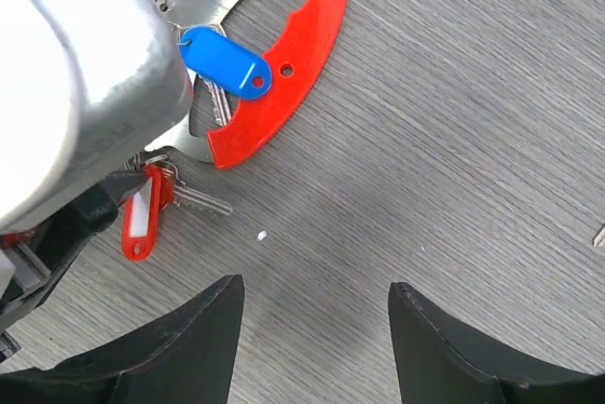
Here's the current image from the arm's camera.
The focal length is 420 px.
Quick check: width of the blue tag located at x=212, y=56 (inches)? Tell me briefly.
Answer:
About 0.8 in across.
Length of the blue tag located at x=212, y=56 (inches)? Tell me briefly.
Answer:
That's around 1.8 in.
